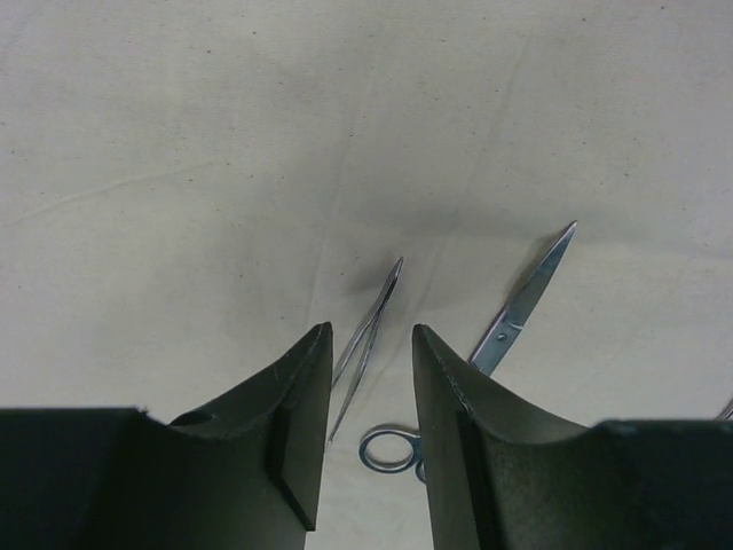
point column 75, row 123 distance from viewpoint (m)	0.14
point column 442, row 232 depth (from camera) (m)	0.15
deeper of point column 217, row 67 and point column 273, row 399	point column 217, row 67
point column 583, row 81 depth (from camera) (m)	0.13
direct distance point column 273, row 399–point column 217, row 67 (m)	0.10
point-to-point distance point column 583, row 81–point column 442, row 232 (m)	0.06
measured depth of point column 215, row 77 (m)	0.13
